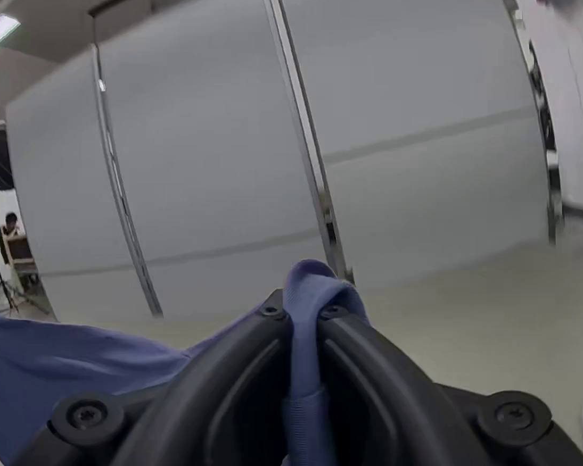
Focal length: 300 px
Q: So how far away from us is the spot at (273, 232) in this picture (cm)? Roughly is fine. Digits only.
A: 140
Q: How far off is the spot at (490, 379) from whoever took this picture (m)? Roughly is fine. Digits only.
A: 0.48
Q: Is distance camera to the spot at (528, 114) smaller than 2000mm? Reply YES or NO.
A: YES
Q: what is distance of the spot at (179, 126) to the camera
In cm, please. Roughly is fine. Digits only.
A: 131
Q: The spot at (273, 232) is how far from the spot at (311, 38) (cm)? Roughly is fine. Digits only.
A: 90
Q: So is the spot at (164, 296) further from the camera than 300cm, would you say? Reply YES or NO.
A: NO
